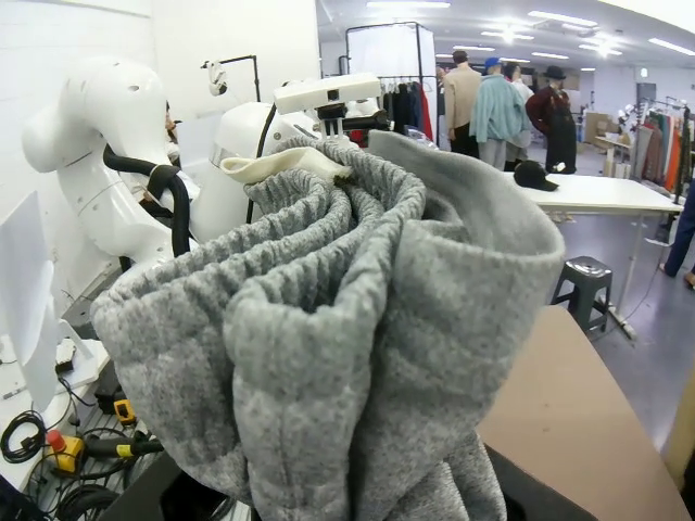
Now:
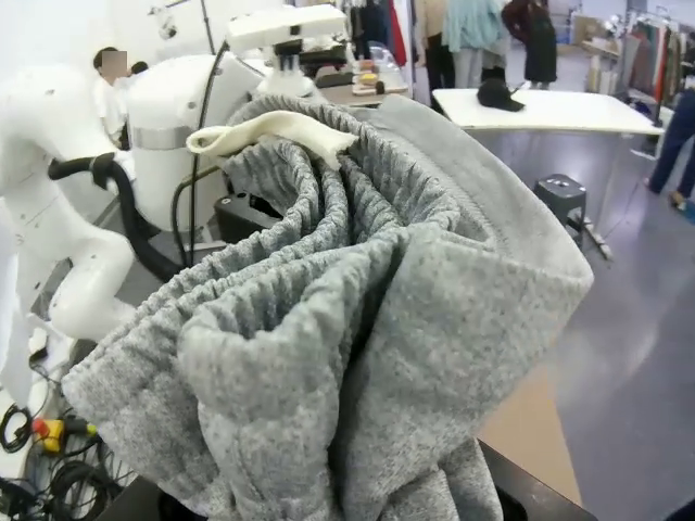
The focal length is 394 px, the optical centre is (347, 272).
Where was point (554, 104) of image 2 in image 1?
[584, 185]
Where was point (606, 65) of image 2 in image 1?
[619, 159]
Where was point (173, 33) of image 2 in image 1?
[223, 89]
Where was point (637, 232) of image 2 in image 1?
[657, 313]
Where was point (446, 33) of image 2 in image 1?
[474, 123]
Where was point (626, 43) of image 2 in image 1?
[639, 134]
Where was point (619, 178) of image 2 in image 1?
[635, 264]
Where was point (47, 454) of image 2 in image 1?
[58, 473]
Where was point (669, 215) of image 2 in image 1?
[685, 295]
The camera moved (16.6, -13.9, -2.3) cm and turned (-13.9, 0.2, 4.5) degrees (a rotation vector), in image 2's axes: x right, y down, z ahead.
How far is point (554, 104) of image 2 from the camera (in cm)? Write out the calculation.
Same point in image 1: (584, 185)
Lens distortion: too large to triangulate
Estimated depth ≈ 172.0 cm
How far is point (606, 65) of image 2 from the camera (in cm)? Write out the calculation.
Same point in image 1: (619, 159)
Lens distortion: too large to triangulate
Estimated depth ≈ 385.7 cm
